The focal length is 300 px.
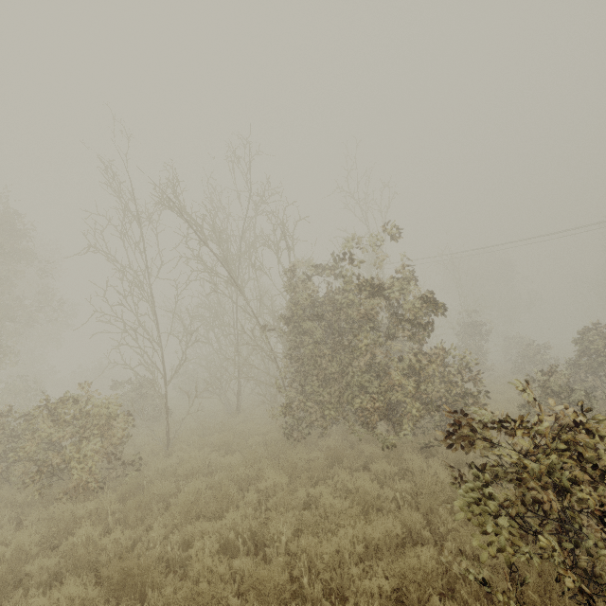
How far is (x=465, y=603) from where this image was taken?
3758 millimetres

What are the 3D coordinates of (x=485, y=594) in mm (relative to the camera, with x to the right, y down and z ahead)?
(2304, 3680, 3830)

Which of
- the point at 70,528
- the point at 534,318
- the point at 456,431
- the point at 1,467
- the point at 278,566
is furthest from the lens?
the point at 534,318

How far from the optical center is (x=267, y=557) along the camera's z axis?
16.4ft

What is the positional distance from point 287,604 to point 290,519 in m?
1.31

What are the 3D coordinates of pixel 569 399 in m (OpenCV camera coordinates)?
(8.46, 3.05, 9.62)

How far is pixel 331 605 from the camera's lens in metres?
4.11

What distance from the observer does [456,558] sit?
13.1 feet

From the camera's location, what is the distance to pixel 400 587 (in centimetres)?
399

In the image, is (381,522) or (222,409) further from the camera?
(222,409)

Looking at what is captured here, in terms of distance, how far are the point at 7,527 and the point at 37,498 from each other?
3.49ft

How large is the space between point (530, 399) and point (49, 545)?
29.4 feet

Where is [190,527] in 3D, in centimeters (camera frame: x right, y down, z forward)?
(-195, 391, 527)

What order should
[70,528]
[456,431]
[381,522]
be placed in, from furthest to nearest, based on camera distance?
[70,528] > [381,522] > [456,431]

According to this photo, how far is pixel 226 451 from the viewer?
10578mm

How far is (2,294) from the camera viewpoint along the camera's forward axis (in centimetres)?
1559

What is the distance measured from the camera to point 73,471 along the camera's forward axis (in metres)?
6.75

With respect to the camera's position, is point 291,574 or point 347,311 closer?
point 291,574

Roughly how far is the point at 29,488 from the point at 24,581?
11.4 feet

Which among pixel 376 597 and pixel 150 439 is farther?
pixel 150 439

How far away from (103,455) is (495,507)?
8.94 metres

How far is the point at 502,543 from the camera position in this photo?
303cm
